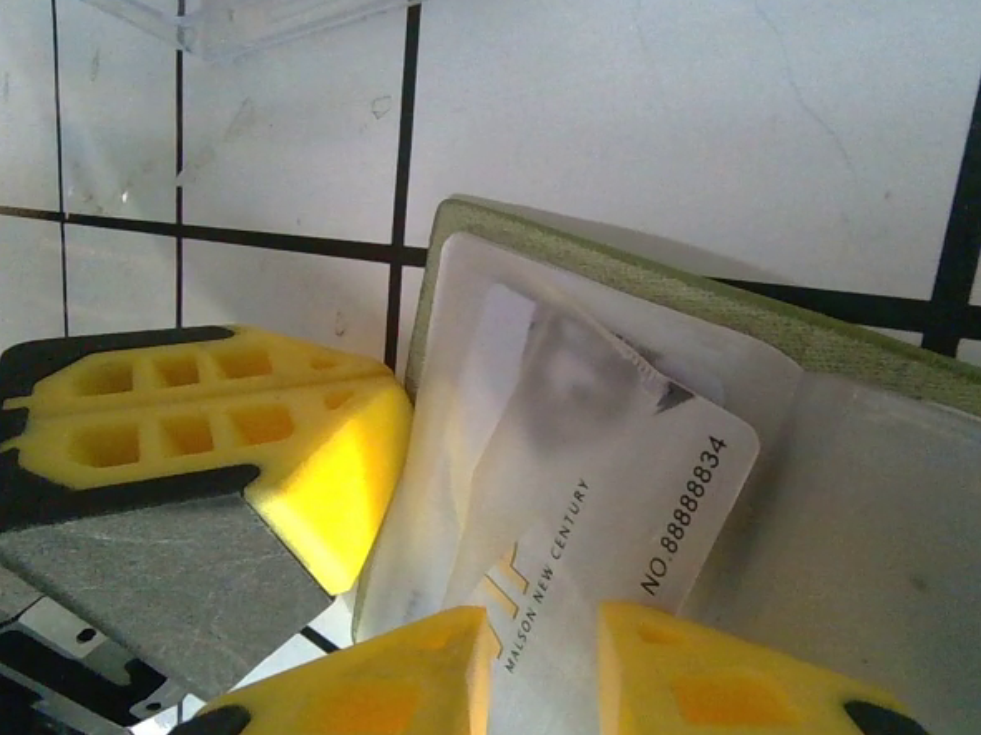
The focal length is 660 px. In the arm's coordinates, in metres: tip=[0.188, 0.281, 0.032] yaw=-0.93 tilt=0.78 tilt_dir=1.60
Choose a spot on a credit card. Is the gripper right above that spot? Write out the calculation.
Credit card: pixel (626, 505)
Where the gripper would land: (583, 615)
Offset right in the picture ≈ 0.008 m
Offset up in the picture ≈ 0.019 m
Picture right, in the arm's axes = (cos(yaw), sin(yaw)) = (cos(-0.93), sin(-0.93)) = (0.598, -0.802)
Picture up, in the arm's axes = (-sin(yaw), cos(yaw)) = (0.802, 0.598)
Move = offset right × picture right + offset up × picture up = 0.008 × (0.598, -0.802) + 0.019 × (0.802, 0.598) = (0.020, 0.005) m
Target = tip + move = (0.188, 0.281) + (0.020, 0.005) = (0.208, 0.286) m
Distance to move = √(0.020² + 0.005²) = 0.021 m
Lined up (within 0.02 m)? 0.021 ≥ 0.02, so no
